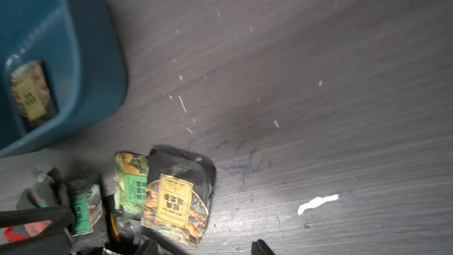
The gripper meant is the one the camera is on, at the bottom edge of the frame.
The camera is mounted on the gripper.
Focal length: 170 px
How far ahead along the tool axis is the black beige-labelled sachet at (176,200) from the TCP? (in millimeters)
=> 80 mm
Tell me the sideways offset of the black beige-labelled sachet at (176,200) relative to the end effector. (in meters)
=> left 0.037 m
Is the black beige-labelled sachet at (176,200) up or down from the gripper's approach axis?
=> down
